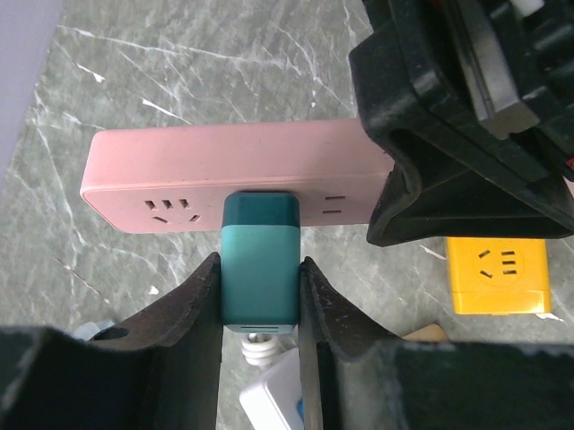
camera depth of the spot at (342, 31) (cm)	35.0
measured distance the spot at (342, 31) to the spot at (308, 335) (cm)	32.6
lens-to-spot at (308, 335) distance (cm)	9.3
which farther the spot at (270, 189) or the spot at (368, 95)	spot at (270, 189)
